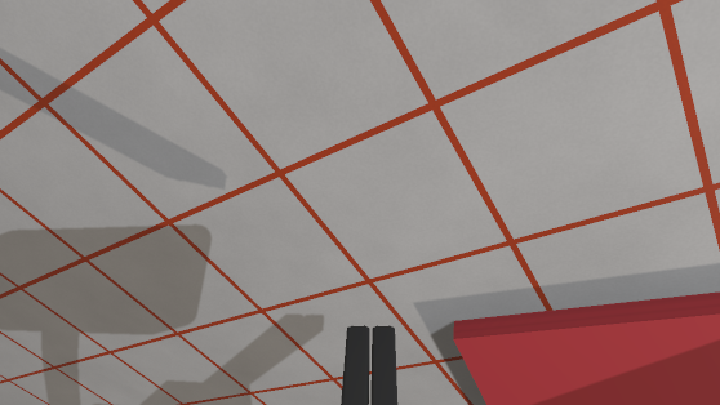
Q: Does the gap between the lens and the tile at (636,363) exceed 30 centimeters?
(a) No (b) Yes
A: a
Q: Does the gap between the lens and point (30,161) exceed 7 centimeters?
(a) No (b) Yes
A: b
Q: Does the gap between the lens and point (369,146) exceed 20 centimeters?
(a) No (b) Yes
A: a
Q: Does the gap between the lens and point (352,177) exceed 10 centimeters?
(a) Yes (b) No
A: a
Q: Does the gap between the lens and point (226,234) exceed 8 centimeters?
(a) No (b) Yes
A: b
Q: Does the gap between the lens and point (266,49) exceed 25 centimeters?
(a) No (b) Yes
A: a
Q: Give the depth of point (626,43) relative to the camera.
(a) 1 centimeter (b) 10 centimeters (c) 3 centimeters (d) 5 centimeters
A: b
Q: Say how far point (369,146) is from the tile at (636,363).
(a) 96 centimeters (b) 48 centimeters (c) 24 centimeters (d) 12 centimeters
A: d
